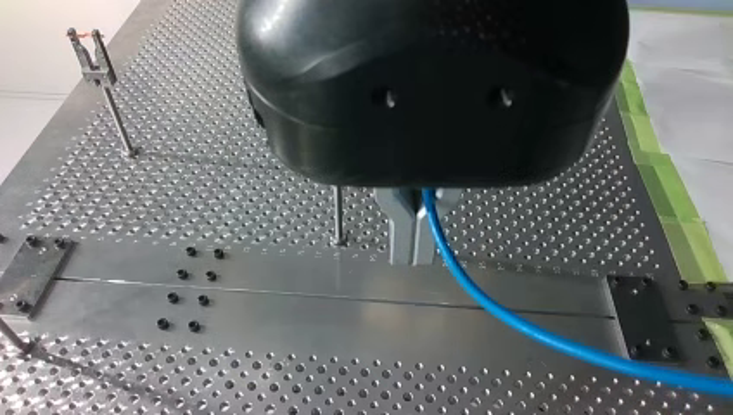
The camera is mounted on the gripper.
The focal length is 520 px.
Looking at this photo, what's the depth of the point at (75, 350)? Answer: Maybe 0.493 m.
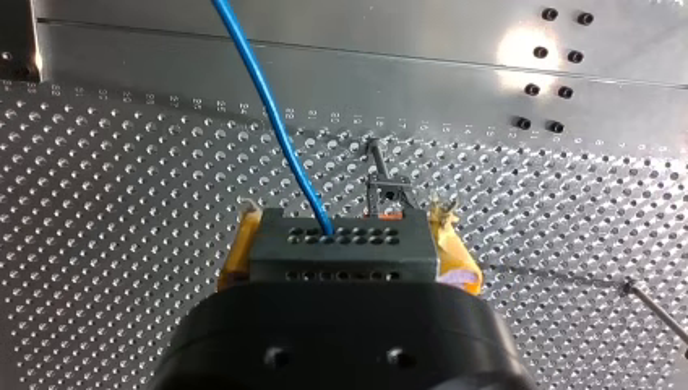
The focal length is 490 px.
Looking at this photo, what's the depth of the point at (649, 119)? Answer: Maybe 0.454 m.
